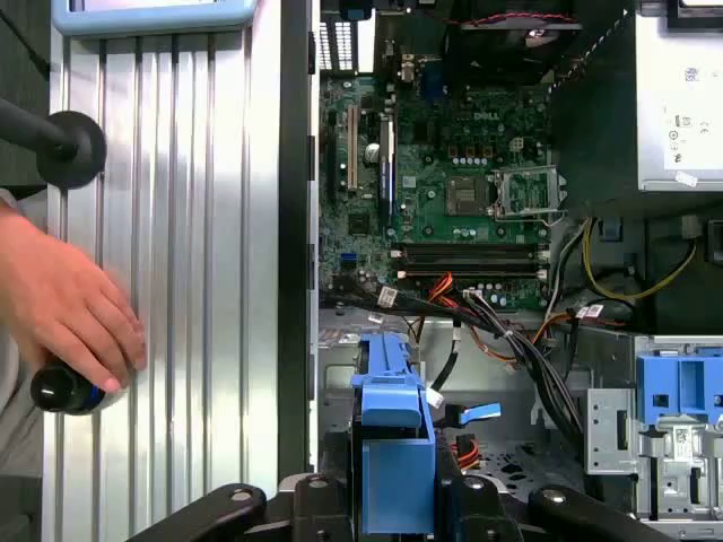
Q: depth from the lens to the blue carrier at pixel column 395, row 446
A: ~12.8 cm
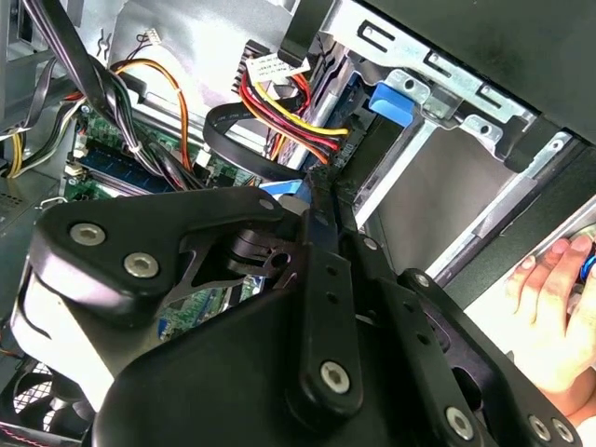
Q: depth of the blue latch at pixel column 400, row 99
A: ~13.7 cm
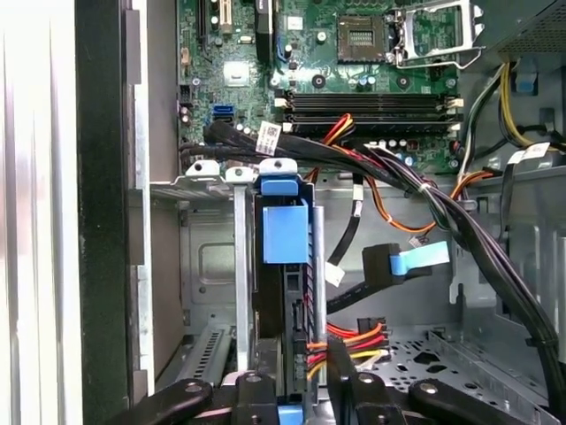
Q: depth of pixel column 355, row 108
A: ~29.7 cm
